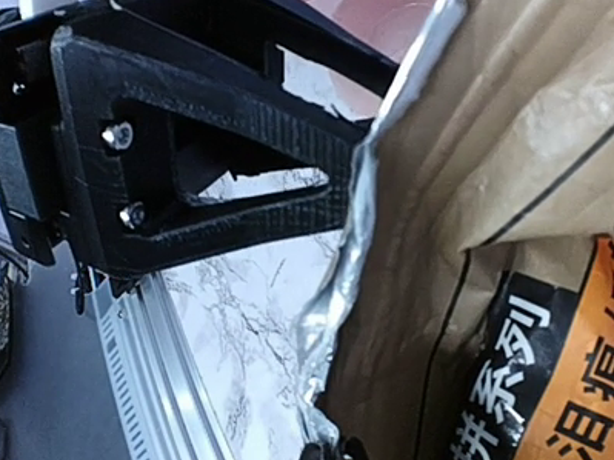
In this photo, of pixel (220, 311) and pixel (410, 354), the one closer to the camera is pixel (410, 354).
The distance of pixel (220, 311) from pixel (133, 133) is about 39.6 centimetres.
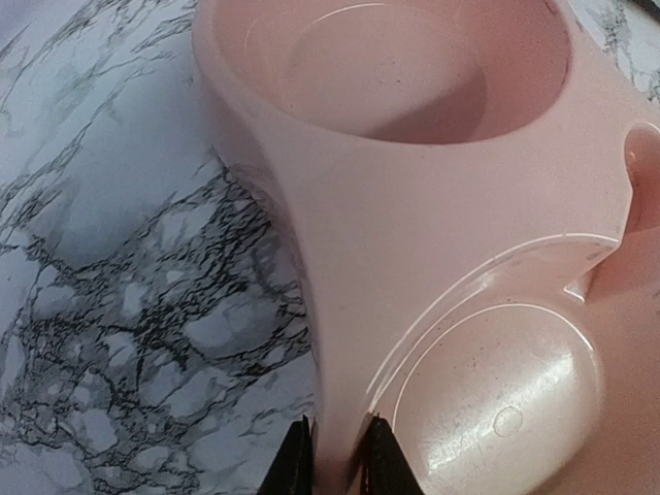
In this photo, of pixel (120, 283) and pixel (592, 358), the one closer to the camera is pixel (592, 358).
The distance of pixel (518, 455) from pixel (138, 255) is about 17.7 centimetres.
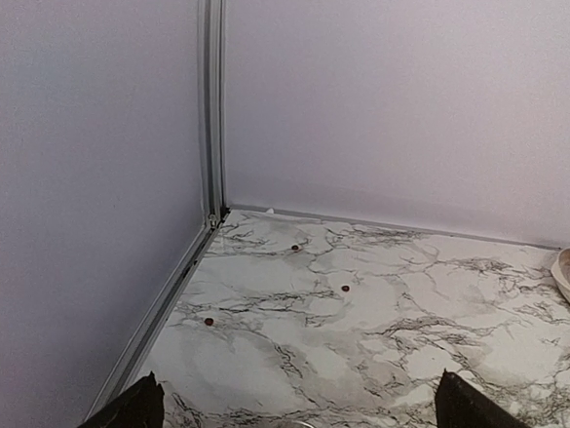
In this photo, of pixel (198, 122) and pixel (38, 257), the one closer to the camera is pixel (38, 257).
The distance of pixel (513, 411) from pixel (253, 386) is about 24.2 centimetres.
